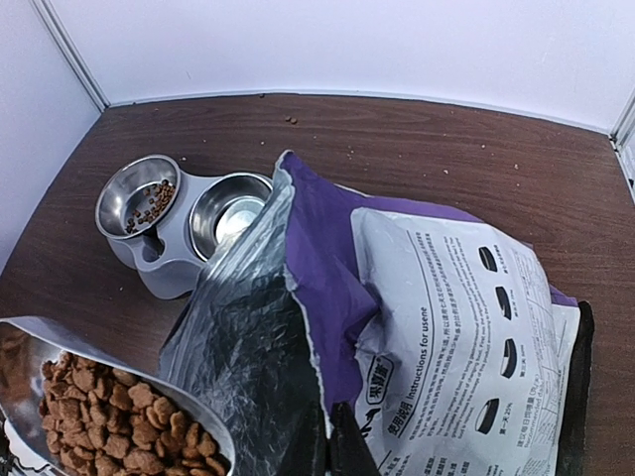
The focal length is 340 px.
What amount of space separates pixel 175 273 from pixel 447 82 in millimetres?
512

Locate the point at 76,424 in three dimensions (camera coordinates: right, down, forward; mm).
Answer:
(-85, 65, 81)

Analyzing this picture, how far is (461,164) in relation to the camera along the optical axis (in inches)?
17.40

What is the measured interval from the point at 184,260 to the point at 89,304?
0.652ft

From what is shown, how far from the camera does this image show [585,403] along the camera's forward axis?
0.239 meters

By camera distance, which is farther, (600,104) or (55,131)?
(55,131)

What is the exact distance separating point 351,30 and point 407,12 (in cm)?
9.6

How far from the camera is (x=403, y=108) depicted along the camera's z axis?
0.518 meters

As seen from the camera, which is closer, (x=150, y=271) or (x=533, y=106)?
(x=150, y=271)

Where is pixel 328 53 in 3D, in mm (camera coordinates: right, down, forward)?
(11, -313, 519)

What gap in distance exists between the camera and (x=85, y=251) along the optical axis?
451 millimetres

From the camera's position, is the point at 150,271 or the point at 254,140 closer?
the point at 150,271

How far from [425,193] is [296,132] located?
0.742ft

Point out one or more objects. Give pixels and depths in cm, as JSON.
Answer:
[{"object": "grey two-bowl feeder", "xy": [169, 268], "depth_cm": 35.9}]

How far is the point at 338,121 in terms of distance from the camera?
518 mm

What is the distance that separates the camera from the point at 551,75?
0.429m

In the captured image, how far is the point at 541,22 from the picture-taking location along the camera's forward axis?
36.3 centimetres

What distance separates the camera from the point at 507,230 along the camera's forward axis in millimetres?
378
